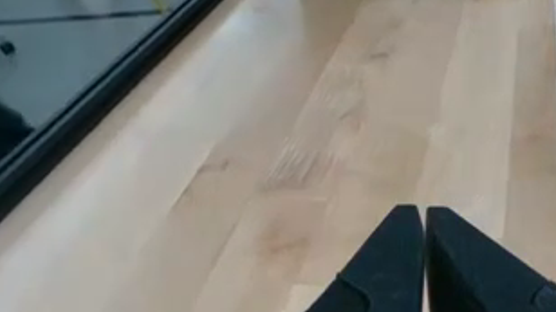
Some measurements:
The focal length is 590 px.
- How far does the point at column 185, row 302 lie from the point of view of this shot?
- Approximately 29.1 centimetres.
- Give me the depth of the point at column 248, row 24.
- Approximately 54.2 centimetres.
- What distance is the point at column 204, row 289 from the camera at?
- Approximately 29.4 centimetres.
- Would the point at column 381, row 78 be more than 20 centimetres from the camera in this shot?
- Yep.
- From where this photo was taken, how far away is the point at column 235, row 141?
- Approximately 39.2 centimetres.
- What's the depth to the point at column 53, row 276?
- Approximately 33.4 centimetres.
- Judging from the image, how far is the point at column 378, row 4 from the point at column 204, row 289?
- Approximately 31.5 centimetres.
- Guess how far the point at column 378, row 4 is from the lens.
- Approximately 50.6 centimetres.
